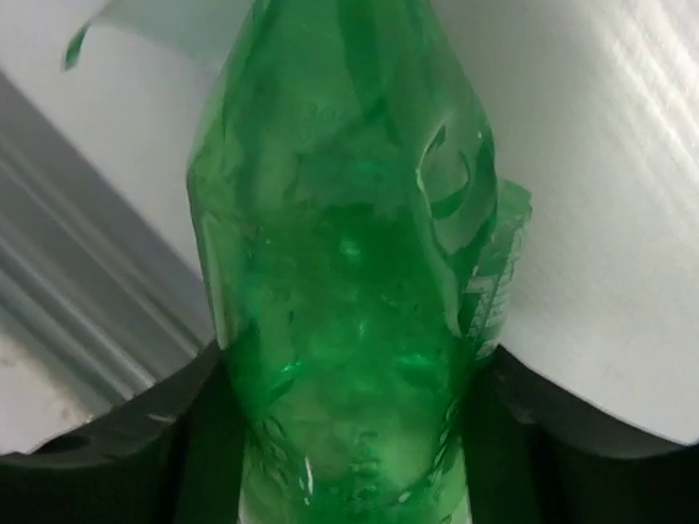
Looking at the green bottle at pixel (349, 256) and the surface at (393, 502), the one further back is the surface at (393, 502).
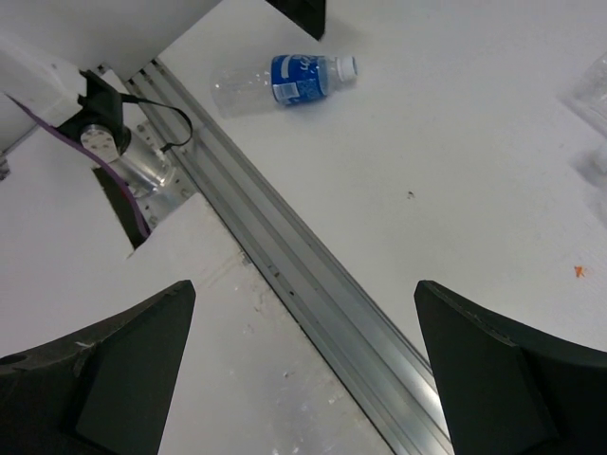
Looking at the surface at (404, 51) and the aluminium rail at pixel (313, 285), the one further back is the surface at (404, 51).
